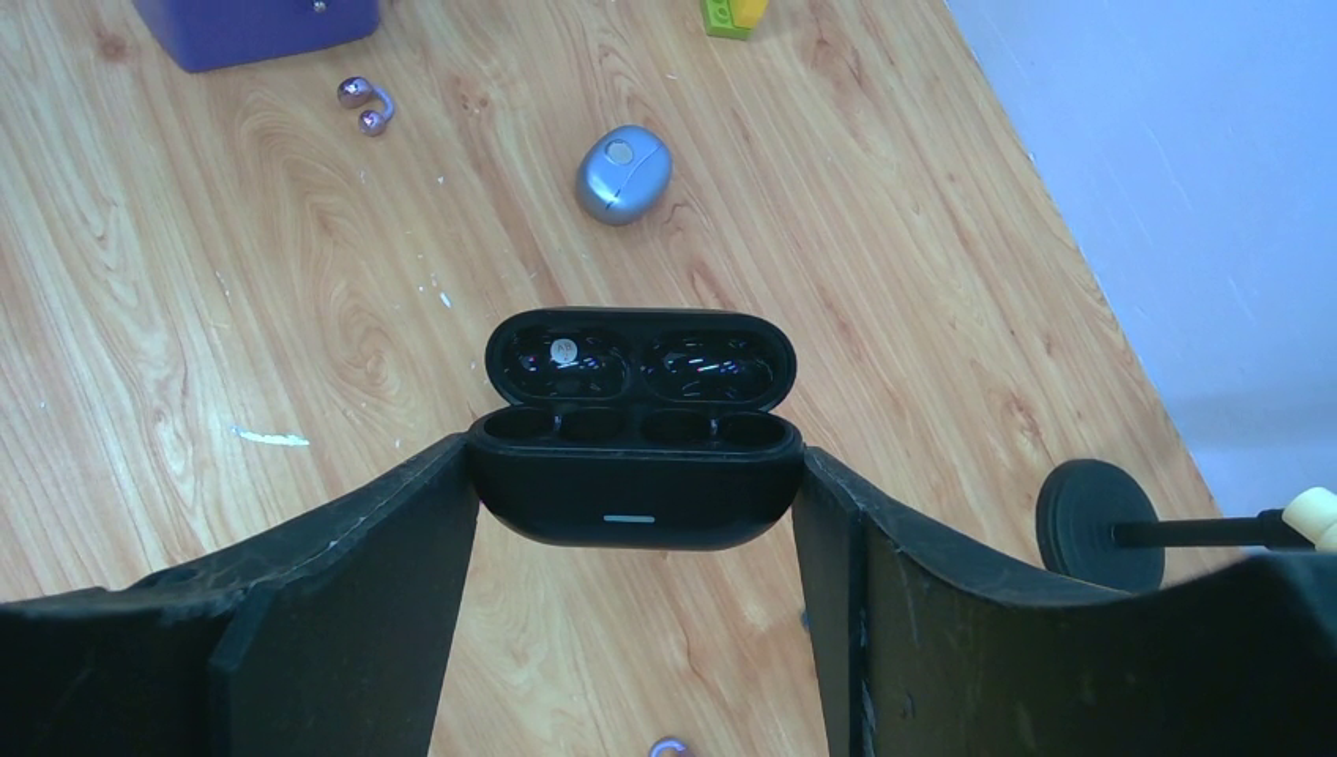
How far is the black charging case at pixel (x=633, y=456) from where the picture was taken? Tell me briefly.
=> Its depth is about 12.5 centimetres.
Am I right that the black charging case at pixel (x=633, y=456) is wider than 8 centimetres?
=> No
